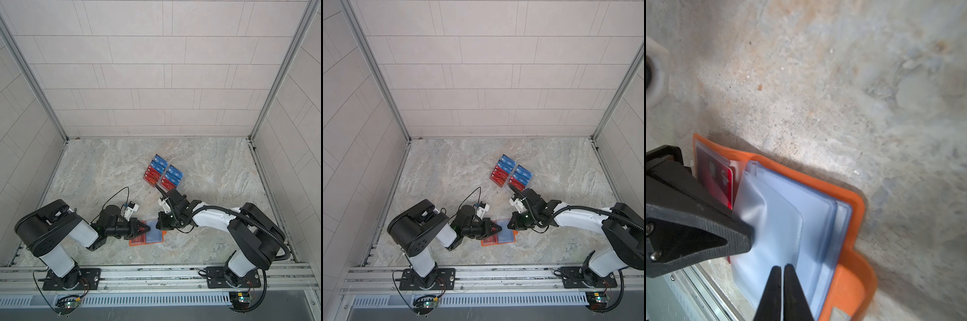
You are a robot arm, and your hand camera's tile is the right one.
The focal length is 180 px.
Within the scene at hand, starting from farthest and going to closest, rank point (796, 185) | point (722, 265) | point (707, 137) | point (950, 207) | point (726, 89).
point (722, 265), point (707, 137), point (726, 89), point (796, 185), point (950, 207)

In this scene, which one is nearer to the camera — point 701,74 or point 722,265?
point 701,74

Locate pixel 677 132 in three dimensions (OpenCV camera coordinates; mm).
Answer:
(-138, -28, 177)

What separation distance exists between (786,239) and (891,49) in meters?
0.097

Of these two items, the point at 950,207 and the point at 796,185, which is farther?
the point at 796,185

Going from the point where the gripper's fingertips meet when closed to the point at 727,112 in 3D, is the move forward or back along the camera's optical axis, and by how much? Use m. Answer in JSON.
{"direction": "forward", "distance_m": 0.043}

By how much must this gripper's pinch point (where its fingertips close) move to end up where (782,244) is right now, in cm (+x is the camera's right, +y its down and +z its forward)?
(0.1, -1.0, 1.4)

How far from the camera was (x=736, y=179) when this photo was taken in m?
0.122

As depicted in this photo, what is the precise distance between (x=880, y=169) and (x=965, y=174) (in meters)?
0.027

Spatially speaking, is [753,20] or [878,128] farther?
[753,20]

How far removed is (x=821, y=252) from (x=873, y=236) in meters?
0.028

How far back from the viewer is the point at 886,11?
0.256ft

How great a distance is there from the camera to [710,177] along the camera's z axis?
136mm

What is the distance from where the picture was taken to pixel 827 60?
9.1 cm

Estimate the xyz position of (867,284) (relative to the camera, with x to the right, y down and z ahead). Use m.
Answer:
(0.031, 0.061, 0.096)

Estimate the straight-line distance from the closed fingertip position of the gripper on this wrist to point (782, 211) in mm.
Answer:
32

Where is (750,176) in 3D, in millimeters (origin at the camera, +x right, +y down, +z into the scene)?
(-37, 10, 113)

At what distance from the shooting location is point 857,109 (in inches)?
3.48

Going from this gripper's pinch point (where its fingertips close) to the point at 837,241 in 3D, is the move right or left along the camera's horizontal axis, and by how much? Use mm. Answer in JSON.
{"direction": "right", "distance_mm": 31}

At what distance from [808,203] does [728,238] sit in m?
0.054

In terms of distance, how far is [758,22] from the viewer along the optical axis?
0.106m

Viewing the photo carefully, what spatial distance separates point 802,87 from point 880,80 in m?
0.037

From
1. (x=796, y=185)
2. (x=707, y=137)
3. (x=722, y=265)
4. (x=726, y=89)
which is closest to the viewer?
(x=796, y=185)

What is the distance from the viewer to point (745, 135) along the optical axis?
12.6cm

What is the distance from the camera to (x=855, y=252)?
9.9cm

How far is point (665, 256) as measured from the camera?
105mm
